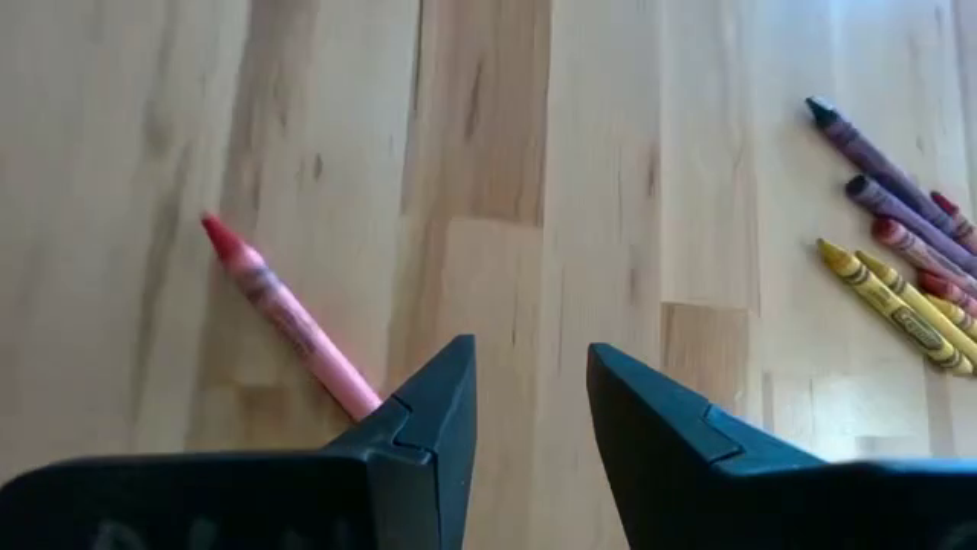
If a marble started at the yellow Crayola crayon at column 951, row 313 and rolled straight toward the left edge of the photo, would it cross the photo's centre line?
yes

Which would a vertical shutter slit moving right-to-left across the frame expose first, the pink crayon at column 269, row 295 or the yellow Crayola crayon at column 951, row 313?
the yellow Crayola crayon

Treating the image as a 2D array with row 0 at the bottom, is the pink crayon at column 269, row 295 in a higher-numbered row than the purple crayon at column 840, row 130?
no

